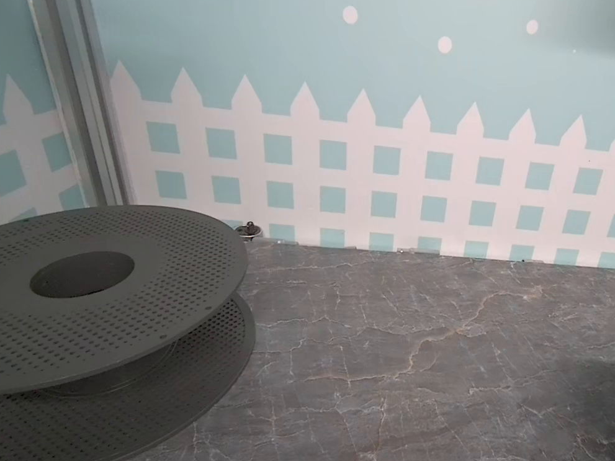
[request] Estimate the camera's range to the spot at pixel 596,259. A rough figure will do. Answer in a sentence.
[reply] The spot at pixel 596,259 has a depth from the camera of 464 millimeters.
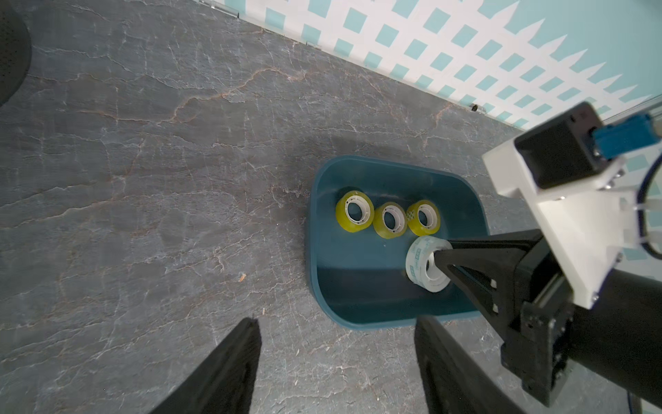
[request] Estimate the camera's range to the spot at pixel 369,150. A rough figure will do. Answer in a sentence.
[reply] The spot at pixel 369,150 has a depth from the camera of 358 millimeters.
